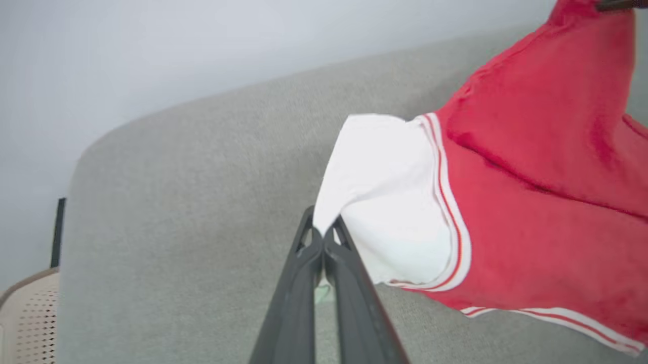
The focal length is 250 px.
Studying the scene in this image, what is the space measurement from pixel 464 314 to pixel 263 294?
19.0 centimetres

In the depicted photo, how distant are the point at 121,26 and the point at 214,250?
0.323 m

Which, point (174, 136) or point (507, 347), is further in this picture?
point (174, 136)

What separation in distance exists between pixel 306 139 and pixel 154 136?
217 mm

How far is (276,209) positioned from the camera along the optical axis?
27.7cm

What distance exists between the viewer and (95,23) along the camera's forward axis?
308 millimetres

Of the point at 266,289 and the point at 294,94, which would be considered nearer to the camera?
the point at 266,289

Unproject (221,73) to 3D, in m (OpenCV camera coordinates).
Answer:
(-0.164, -0.169, 0.416)

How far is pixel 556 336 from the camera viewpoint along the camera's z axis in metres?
0.208

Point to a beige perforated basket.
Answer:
(26, 318)

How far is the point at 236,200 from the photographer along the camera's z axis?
0.938 feet

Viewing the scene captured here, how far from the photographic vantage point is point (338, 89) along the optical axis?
35.9 cm

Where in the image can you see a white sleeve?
(384, 201)

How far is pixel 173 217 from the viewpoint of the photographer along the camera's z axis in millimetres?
285

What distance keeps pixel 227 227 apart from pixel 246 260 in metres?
0.044

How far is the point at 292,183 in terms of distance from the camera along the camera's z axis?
0.949 feet

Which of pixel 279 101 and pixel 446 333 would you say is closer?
pixel 446 333

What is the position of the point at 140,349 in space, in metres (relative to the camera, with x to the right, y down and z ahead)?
(-0.170, 0.169, 0.228)

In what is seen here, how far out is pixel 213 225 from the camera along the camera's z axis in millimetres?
276
